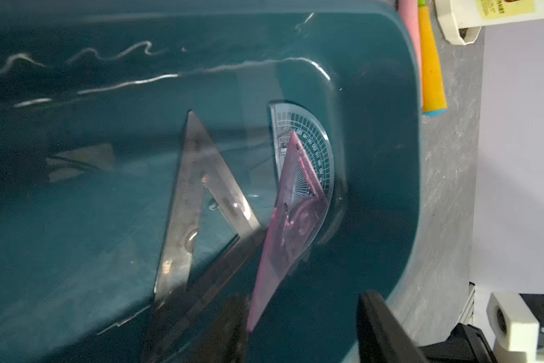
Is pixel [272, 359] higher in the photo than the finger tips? No.
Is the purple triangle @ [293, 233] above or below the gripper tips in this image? Above.
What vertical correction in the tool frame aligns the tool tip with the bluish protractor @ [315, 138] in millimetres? 5 millimeters up.
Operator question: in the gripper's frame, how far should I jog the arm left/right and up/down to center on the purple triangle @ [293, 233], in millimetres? 2 millimeters left, 48 millimeters down.
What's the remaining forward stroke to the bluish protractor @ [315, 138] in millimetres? 120 millimeters.
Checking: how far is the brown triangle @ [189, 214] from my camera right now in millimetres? 140 millimeters.
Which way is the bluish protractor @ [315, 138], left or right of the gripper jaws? Right.
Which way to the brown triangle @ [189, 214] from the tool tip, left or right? Left.
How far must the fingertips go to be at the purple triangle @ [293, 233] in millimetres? 100 millimeters.
